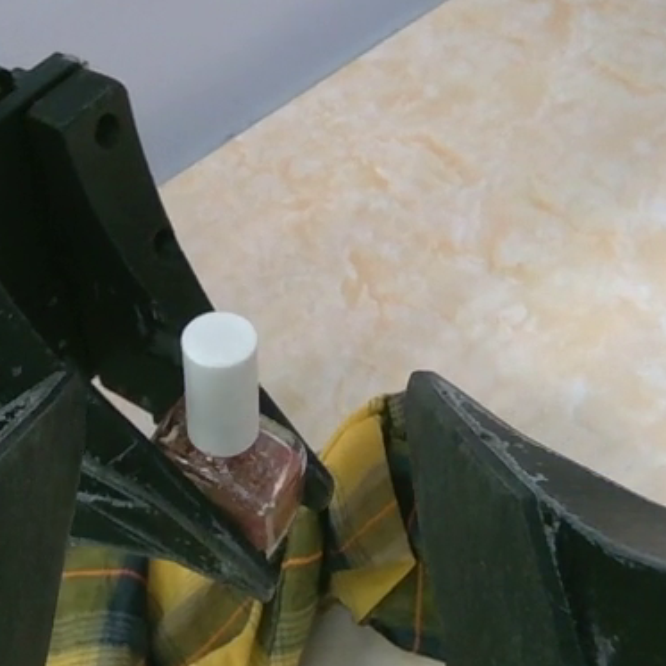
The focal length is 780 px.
**Question:** Not the length, the width: how wide is the white cap at (220, 377) (mm)? Reply in plain English.
**Answer:** The estimated width of the white cap at (220, 377) is 15 millimetres.

**Question:** Please tell me whether the plaid sleeve at (163, 636) or the bottle at (231, 449) is farther from the camera. Reply in plain English.
**Answer:** In terms of distance to the camera, between the plaid sleeve at (163, 636) and the bottle at (231, 449) the larger belongs to the plaid sleeve.

